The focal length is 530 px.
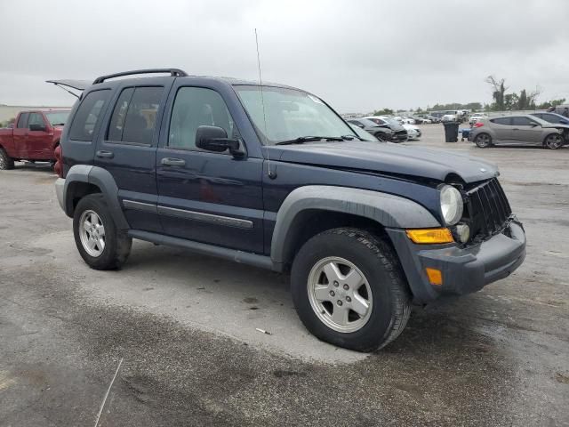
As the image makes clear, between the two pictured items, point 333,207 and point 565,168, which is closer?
point 333,207

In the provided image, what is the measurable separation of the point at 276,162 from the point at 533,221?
17.5ft

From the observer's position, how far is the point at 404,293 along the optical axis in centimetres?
332

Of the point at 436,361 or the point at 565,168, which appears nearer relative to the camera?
the point at 436,361

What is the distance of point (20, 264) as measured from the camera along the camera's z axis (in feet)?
19.0

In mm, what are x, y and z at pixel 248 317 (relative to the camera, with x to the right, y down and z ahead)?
(-288, 830, 4211)

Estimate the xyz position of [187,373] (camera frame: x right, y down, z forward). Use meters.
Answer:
(-0.61, 1.00, 3.29)

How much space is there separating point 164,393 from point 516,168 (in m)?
14.2

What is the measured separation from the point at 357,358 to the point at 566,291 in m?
2.38

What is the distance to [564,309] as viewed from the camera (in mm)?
4270

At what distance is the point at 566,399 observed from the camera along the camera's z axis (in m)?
2.93

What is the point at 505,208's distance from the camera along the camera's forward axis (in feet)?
13.4

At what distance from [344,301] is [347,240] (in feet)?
1.40

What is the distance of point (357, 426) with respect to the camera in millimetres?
2717

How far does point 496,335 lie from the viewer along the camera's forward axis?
150 inches

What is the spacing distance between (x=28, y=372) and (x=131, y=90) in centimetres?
282

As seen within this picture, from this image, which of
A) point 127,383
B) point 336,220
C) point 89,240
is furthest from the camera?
point 89,240

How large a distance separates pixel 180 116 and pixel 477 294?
120 inches

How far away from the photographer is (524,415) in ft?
9.14

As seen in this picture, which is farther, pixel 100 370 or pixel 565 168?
pixel 565 168

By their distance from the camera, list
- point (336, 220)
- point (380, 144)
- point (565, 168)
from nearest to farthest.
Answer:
point (336, 220) < point (380, 144) < point (565, 168)

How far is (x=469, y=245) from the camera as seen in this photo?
3361 mm

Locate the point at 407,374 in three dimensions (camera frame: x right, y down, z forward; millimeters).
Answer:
(765, 997, 3266)
